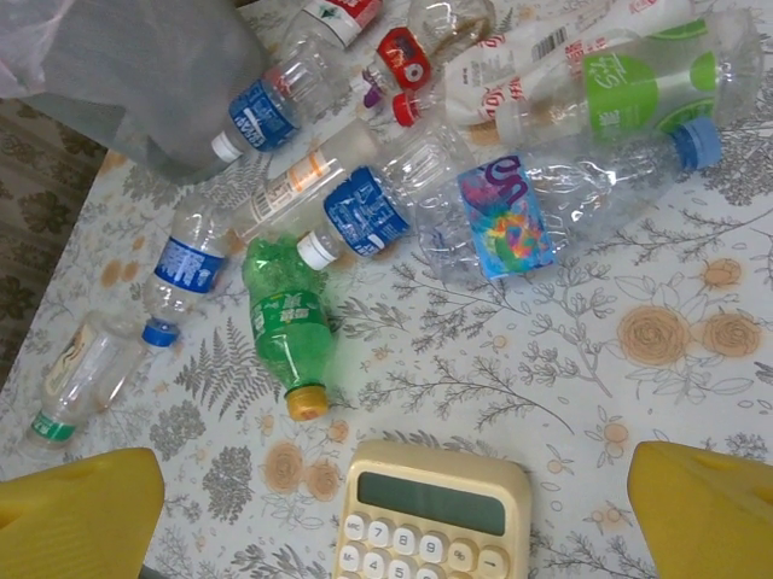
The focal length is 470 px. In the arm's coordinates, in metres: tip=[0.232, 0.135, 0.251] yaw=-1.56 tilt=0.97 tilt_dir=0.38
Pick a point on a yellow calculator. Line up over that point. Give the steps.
Yellow calculator: pixel (429, 518)
Where the gripper would land: (574, 494)
Offset right in the image: about -0.087 m
Offset up in the image: about -0.012 m
Image right, in the arm's axes = (cos(yaw), sin(yaw)) = (cos(-1.56), sin(-1.56)) = (0.011, -1.000)
Image up, in the arm's axes = (-sin(yaw), cos(yaw)) = (1.000, 0.011)
Move = offset right * image right + offset up * image up = -0.087 * (0.011, -1.000) + (-0.012) * (1.000, 0.011) = (-0.013, 0.087) m
Goal = tip + move = (0.232, 0.135) + (-0.013, 0.087) = (0.219, 0.222) m
Distance to move = sqrt((-0.013)^2 + 0.087^2) = 0.088 m
Lined up before moving (within 0.02 m)? 0.088 >= 0.02, so no
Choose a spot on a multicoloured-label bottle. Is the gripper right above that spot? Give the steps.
Multicoloured-label bottle: pixel (507, 217)
Where the gripper would land: (574, 494)
Offset right in the image: about -0.006 m
Offset up in the image: about 0.169 m
Image right, in the arm's axes = (cos(yaw), sin(yaw)) = (cos(-1.56), sin(-1.56)) = (0.011, -1.000)
Image up, in the arm's axes = (-sin(yaw), cos(yaw)) = (1.000, 0.011)
Move = offset right * image right + offset up * image up = -0.006 * (0.011, -1.000) + 0.169 * (1.000, 0.011) = (0.169, 0.008) m
Goal = tip + move = (0.232, 0.135) + (0.169, 0.008) = (0.401, 0.143) m
Distance to move = sqrt(0.169^2 + 0.008^2) = 0.169 m
Lined up (within 0.02 m)? 0.169 >= 0.02, so no
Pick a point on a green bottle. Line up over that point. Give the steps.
Green bottle: pixel (290, 332)
Where the gripper would land: (574, 494)
Offset right in the image: about -0.178 m
Offset up in the image: about 0.118 m
Image right, in the arm's axes = (cos(yaw), sin(yaw)) = (cos(-1.56), sin(-1.56)) = (0.011, -1.000)
Image up, in the arm's axes = (-sin(yaw), cos(yaw)) = (1.000, 0.011)
Move = offset right * image right + offset up * image up = -0.178 * (0.011, -1.000) + 0.118 * (1.000, 0.011) = (0.116, 0.179) m
Goal = tip + move = (0.232, 0.135) + (0.116, 0.179) = (0.348, 0.314) m
Distance to move = sqrt(0.116^2 + 0.179^2) = 0.213 m
Lined up before moving (within 0.02 m)? 0.213 >= 0.02, so no
